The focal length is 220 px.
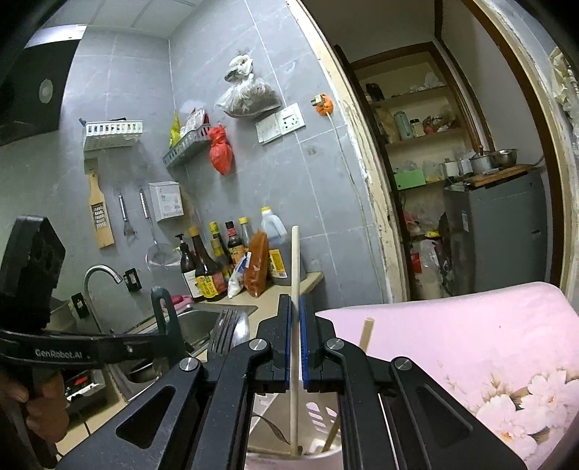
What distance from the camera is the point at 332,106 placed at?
1.820ft

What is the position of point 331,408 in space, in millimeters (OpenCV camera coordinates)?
(30, 120, 127)

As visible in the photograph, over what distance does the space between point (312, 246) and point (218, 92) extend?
0.74 metres

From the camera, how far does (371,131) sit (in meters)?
0.62

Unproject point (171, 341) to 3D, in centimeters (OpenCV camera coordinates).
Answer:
(-9.5, 7.8, 14.6)

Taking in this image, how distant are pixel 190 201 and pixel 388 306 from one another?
0.92 metres

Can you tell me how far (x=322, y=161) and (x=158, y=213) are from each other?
25.43 inches

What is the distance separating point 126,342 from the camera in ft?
0.37

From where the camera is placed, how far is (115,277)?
442 millimetres

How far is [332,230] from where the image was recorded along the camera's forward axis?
67.5 cm

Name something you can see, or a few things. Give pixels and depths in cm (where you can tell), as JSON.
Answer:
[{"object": "tap", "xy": [87, 277]}, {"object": "pale wooden chopstick", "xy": [295, 267]}, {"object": "holder", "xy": [319, 415], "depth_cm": 13.9}]

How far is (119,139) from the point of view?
0.59 metres

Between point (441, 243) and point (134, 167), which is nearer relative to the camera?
point (134, 167)

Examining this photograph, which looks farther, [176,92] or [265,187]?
[176,92]

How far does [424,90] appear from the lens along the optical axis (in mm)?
1254

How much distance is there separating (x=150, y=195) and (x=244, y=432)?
95.8 cm

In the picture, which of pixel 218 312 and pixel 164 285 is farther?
pixel 164 285

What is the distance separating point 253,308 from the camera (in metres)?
0.57
